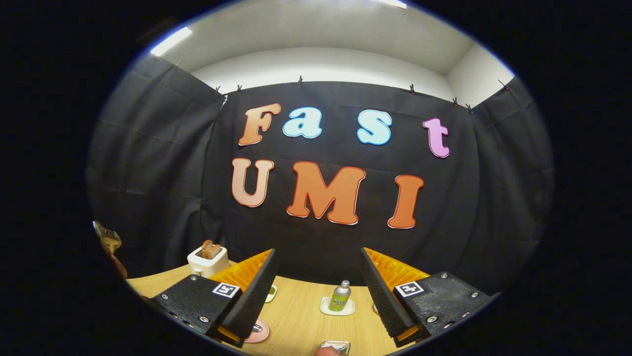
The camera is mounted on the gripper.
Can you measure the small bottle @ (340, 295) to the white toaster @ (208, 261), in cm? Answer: About 49.3 centimeters.
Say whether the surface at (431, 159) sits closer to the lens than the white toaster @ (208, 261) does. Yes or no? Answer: no
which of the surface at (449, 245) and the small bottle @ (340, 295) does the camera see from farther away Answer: The surface at (449, 245).
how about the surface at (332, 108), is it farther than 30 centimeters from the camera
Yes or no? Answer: yes
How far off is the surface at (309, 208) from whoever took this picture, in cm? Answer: 79.7 centimeters from the camera.
